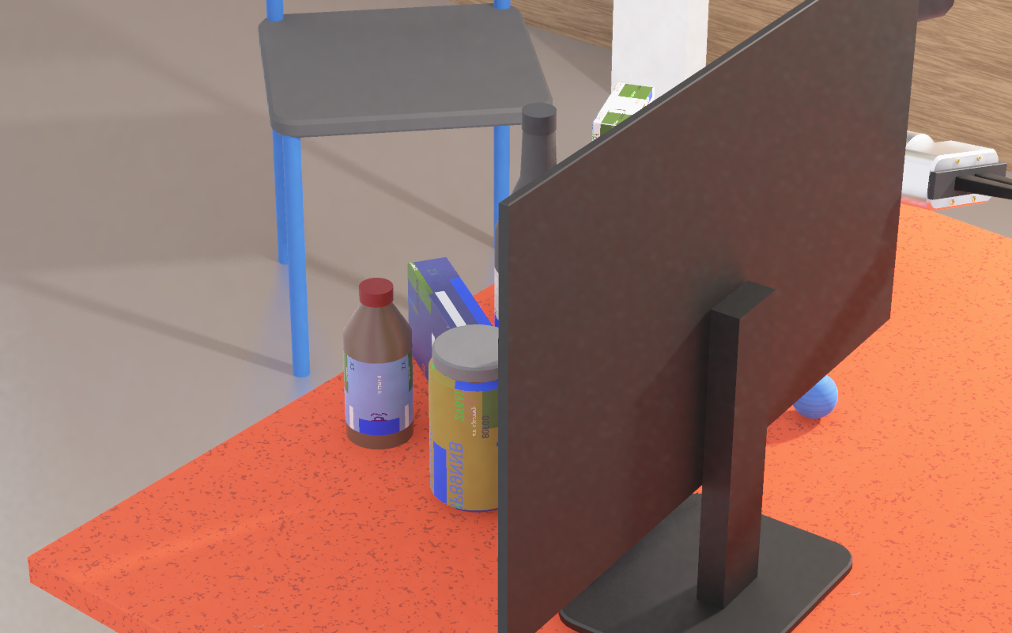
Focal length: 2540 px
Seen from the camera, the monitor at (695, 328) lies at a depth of 1.91 meters.
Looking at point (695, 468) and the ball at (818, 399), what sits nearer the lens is point (695, 468).
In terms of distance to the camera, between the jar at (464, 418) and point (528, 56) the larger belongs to point (528, 56).
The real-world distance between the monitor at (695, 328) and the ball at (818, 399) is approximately 0.40 meters.
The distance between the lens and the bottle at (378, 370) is 2.22 meters.
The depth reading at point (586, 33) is 5.25 meters.
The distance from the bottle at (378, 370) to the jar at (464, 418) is 0.13 meters.
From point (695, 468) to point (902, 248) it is 0.68 meters.
